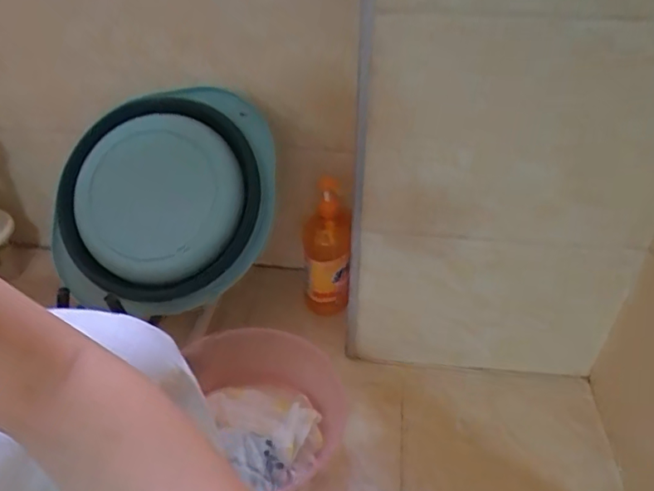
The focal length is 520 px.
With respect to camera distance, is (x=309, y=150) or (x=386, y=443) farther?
(x=309, y=150)

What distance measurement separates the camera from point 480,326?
0.846 meters

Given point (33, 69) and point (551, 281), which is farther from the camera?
point (33, 69)

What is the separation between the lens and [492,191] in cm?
70.9

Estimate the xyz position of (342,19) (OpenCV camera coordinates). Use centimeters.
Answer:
(1.9, -28.0, 64.9)

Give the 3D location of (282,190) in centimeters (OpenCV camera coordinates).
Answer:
(-9.3, -11.6, 110.3)

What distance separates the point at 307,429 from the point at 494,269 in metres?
0.363

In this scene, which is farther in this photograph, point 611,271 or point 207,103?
point 207,103

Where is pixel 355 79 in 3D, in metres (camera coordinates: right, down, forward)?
(0.038, -0.222, 0.700)

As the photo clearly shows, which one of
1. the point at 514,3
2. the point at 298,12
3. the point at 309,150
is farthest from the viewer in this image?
the point at 309,150

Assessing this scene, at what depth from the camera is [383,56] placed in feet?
2.034

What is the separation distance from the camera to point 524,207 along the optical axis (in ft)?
2.376

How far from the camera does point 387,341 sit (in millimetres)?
885

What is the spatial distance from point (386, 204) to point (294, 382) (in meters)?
0.326

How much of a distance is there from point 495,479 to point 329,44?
680mm

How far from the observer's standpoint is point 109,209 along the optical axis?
84.5 cm

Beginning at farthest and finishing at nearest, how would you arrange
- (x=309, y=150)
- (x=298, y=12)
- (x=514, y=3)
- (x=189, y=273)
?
1. (x=309, y=150)
2. (x=189, y=273)
3. (x=298, y=12)
4. (x=514, y=3)

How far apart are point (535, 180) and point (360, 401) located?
1.388ft

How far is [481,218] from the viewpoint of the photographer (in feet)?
2.381

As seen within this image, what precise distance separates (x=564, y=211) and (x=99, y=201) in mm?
709

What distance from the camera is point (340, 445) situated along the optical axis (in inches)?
30.47

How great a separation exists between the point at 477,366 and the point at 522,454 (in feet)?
0.494

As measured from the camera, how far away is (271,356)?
838 mm
